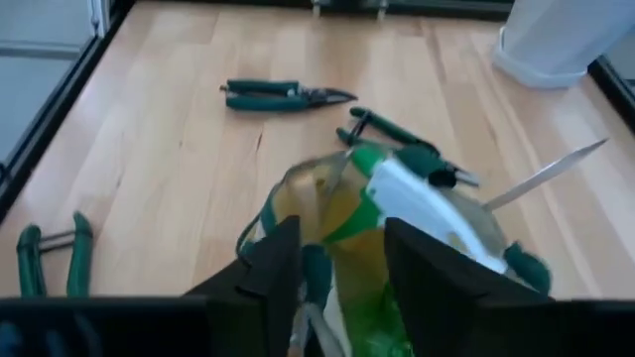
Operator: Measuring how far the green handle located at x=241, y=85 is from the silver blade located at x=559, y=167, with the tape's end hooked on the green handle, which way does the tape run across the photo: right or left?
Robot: right
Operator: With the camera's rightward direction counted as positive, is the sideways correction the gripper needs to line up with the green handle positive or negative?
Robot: negative
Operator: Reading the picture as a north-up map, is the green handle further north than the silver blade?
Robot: yes
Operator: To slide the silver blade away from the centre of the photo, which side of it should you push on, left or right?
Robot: left
